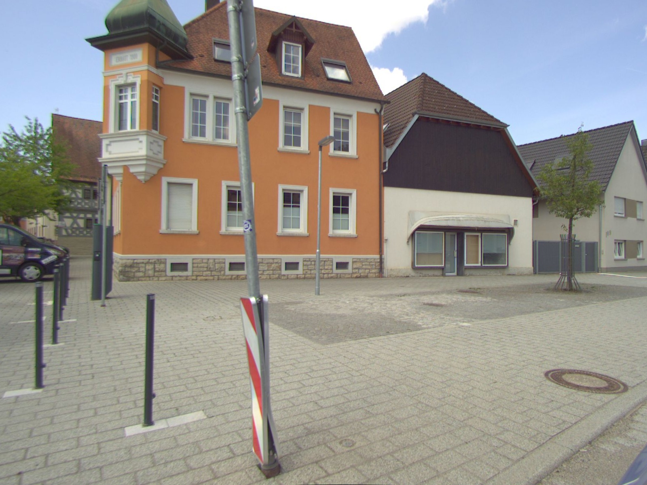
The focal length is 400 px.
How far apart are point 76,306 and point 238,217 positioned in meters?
7.70

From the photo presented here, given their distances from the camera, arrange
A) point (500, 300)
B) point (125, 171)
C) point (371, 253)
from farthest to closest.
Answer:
point (371, 253) → point (125, 171) → point (500, 300)

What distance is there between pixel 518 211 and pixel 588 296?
10.4 m

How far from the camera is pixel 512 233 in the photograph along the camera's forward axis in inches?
788

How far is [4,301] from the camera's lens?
10003 millimetres

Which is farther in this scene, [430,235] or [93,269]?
[430,235]

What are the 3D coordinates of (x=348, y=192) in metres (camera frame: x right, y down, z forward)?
(1.10, -2.10, 17.50)

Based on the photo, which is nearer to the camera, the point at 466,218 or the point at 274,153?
the point at 274,153

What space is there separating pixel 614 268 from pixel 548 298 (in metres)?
17.2

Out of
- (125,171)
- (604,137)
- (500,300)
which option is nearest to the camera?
(500,300)

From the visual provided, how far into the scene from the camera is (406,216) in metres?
18.2

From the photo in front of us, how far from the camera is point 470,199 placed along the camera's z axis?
19318 millimetres

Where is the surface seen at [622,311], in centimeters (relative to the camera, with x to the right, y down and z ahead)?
(643, 142, 832)

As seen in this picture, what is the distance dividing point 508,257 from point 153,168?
17.1 metres

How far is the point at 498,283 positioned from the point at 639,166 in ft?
61.6

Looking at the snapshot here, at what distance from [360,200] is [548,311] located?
1022 cm

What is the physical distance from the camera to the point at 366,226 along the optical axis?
17.6 m

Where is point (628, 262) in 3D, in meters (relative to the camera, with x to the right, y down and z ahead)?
(18.82, 1.20, 23.81)

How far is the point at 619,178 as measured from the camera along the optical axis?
916 inches

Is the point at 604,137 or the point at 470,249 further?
the point at 604,137

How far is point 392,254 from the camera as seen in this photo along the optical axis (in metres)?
18.0

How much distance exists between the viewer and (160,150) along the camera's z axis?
15018 millimetres

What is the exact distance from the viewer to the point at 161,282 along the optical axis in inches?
560
